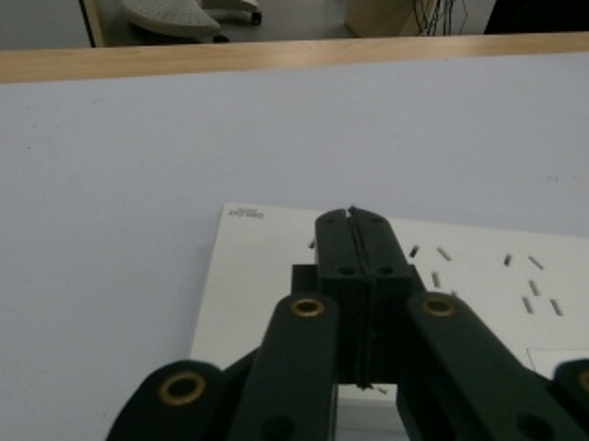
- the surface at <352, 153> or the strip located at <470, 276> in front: the strip located at <470, 276>
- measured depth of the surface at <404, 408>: 8 cm
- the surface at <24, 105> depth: 26 cm
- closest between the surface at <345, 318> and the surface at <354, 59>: the surface at <345, 318>
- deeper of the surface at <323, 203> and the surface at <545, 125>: the surface at <545, 125>
